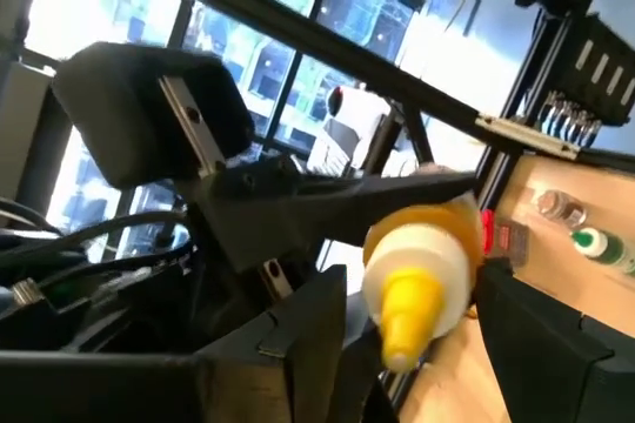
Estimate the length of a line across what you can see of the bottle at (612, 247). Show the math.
True size ~ 3.0 cm
Endpoints: (606, 263), (618, 236)
Size in the image = sqrt((618 - 606)**2 + (263 - 236)**2) = 30 px
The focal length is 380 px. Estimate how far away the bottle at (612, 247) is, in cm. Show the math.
Depth = focal length * true size / size in the image = 380 * 3.0 / 30 = 38.0 cm
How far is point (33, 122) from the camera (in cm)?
268.7
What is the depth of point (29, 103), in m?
2.661
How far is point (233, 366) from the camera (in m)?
0.042
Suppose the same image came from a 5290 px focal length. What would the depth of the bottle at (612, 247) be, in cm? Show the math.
Depth = focal length * true size / size in the image = 5290 * 3.0 / 30 = 529.0 cm
